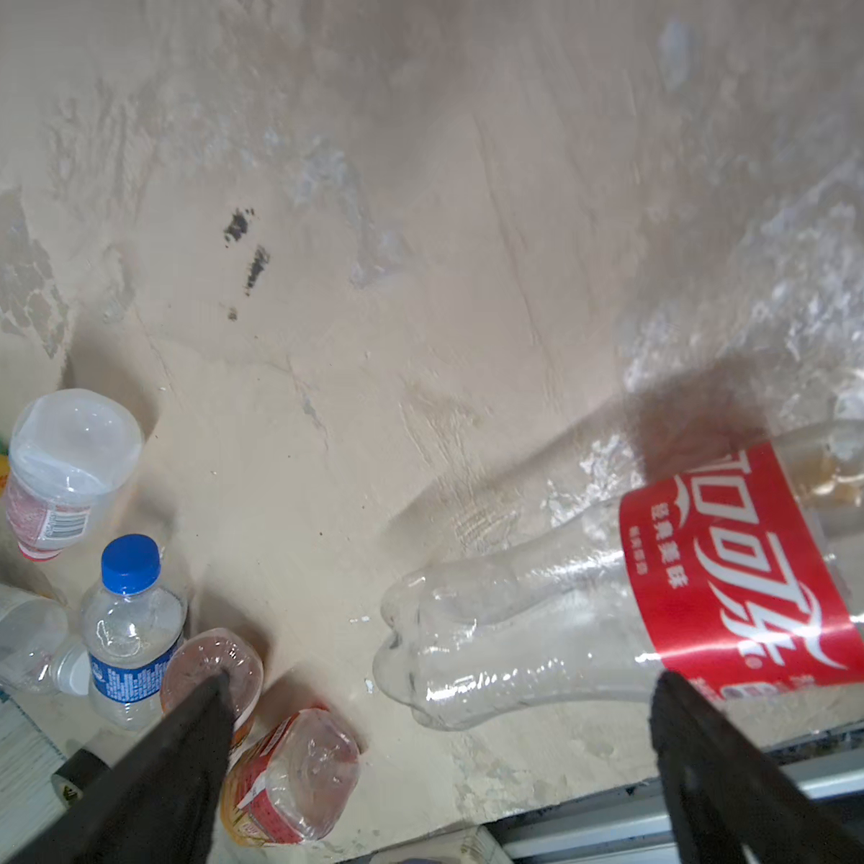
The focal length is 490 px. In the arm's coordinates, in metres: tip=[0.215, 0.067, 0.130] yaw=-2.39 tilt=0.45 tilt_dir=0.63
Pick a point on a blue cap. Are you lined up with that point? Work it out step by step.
Blue cap: pixel (129, 562)
Where the gripper would land: (564, 449)
Offset right in the picture ≈ -0.235 m
Offset up in the picture ≈ -0.099 m
Picture right, in the arm's axes = (cos(yaw), sin(yaw)) = (cos(-2.39), sin(-2.39)) = (-0.731, -0.683)
Picture up, in the arm's axes = (-sin(yaw), cos(yaw)) = (0.683, -0.731)
Move = offset right × picture right + offset up × picture up = -0.235 × (-0.731, -0.683) + (-0.099) × (0.683, -0.731) = (0.104, 0.233) m
Target = tip + move = (0.215, 0.067) + (0.104, 0.233) = (0.319, 0.300) m
Length of the move = √(0.104² + 0.233²) = 0.255 m
Lined up (within 0.02 m)? 0.255 ≥ 0.02, so no
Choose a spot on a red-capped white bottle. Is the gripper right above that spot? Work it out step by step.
Red-capped white bottle: pixel (768, 532)
Where the gripper would land: (564, 449)
Offset right in the picture ≈ 0.060 m
Offset up in the picture ≈ 0.011 m, ignoring height (the point only appears below the landing spot because of the viewpoint)
Picture right, in the arm's axes = (cos(yaw), sin(yaw)) = (cos(-2.39), sin(-2.39)) = (-0.731, -0.683)
Picture up, in the arm's axes = (-sin(yaw), cos(yaw)) = (0.683, -0.731)
Move = offset right × picture right + offset up × picture up = 0.060 × (-0.731, -0.683) + 0.011 × (0.683, -0.731) = (-0.036, -0.049) m
Target = tip + move = (0.215, 0.067) + (-0.036, -0.049) = (0.179, 0.018) m
Length of the move = √((-0.036)² + (-0.049)²) = 0.061 m
Lined up (within 0.02 m)? 0.061 ≥ 0.02, so no
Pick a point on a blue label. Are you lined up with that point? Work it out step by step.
Blue label: pixel (129, 685)
Where the gripper would land: (564, 449)
Offset right in the picture ≈ -0.254 m
Offset up in the picture ≈ -0.191 m
Picture right, in the arm's axes = (cos(yaw), sin(yaw)) = (cos(-2.39), sin(-2.39)) = (-0.731, -0.683)
Picture up, in the arm's axes = (-sin(yaw), cos(yaw)) = (0.683, -0.731)
Move = offset right × picture right + offset up × picture up = -0.254 × (-0.731, -0.683) + (-0.191) × (0.683, -0.731) = (0.055, 0.313) m
Target = tip + move = (0.215, 0.067) + (0.055, 0.313) = (0.270, 0.380) m
Length of the move = √(0.055² + 0.313²) = 0.318 m
Lined up (within 0.02 m)? 0.318 ≥ 0.02, so no
